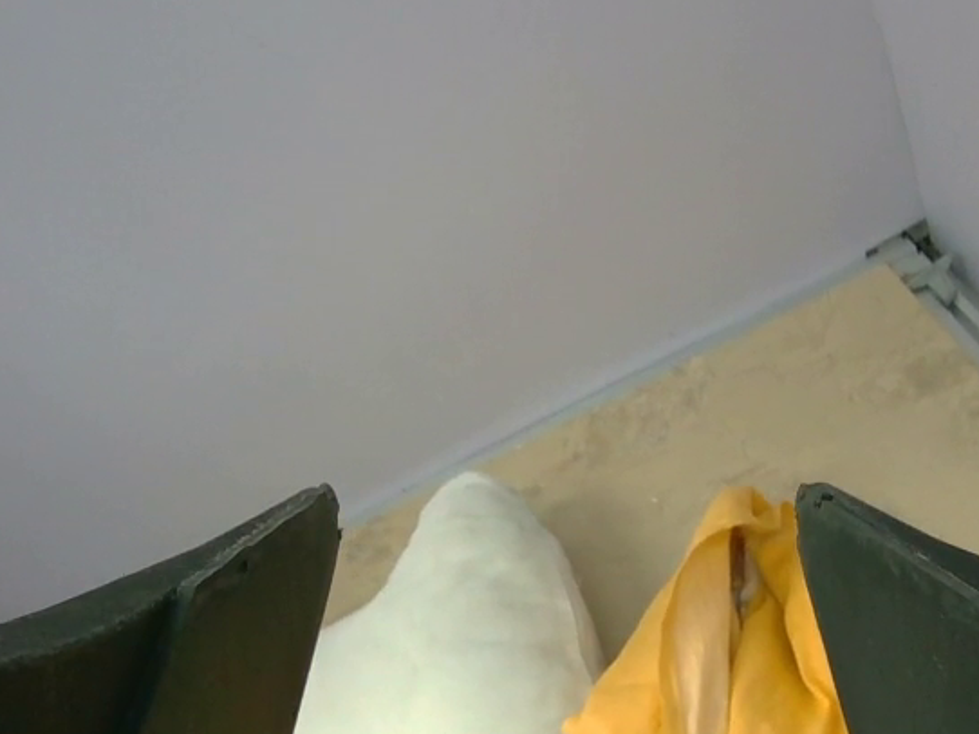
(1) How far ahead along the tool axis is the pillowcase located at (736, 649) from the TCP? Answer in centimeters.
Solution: About 10.0 centimeters, forward only.
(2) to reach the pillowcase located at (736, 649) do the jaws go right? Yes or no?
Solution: yes
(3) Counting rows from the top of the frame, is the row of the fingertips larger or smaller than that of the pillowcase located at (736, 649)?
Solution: The row number is smaller for the fingertips.
